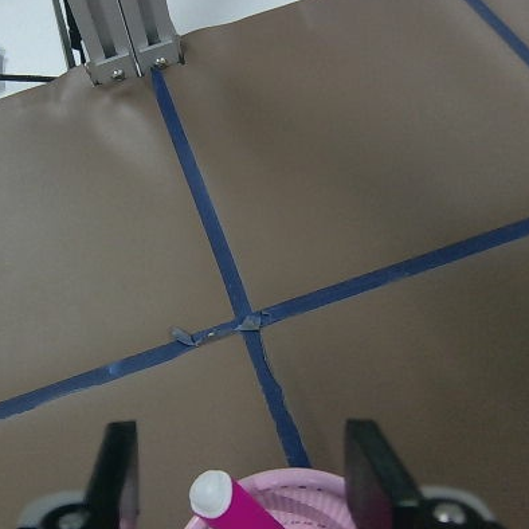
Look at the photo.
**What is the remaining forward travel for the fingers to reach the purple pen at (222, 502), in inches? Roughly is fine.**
1 in

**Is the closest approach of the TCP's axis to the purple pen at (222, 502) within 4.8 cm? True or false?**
true

